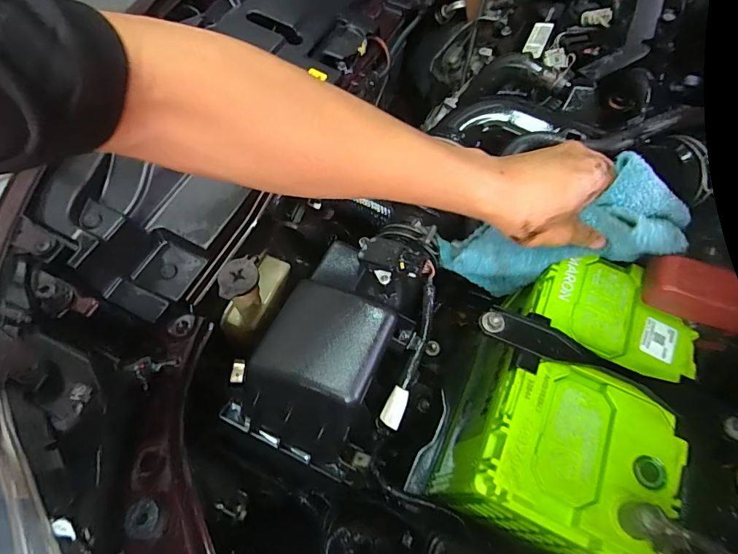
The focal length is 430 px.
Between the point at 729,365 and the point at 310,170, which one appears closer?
the point at 310,170

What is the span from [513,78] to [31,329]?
517mm

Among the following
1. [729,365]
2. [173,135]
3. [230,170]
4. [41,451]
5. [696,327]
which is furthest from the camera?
[729,365]

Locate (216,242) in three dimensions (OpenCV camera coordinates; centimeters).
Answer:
(-16.9, -3.8, 47.5)

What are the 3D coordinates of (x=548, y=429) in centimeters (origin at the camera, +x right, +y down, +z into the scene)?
(12.7, 10.8, 30.4)

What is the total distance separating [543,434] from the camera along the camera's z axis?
303mm

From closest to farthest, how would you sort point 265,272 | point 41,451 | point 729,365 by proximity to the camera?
1. point 41,451
2. point 729,365
3. point 265,272

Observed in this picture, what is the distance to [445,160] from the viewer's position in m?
0.289

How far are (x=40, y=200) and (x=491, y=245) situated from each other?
1.379 ft

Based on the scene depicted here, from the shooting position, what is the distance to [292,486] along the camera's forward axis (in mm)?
518

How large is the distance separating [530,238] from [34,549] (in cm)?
39.6

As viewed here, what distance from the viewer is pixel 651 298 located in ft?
1.101

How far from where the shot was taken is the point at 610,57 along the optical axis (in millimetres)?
480

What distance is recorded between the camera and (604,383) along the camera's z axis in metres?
0.324

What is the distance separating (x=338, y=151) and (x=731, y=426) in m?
0.338

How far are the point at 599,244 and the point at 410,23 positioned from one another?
559 mm

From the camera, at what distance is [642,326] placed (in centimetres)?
34.6

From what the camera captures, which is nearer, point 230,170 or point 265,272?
point 230,170

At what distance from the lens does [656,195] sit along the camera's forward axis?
32.5 centimetres

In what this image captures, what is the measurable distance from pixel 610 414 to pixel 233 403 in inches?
12.50

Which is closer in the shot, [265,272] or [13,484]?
[13,484]

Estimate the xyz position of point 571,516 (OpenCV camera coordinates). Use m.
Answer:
(0.135, 0.160, 0.286)

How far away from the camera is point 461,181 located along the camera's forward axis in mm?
296
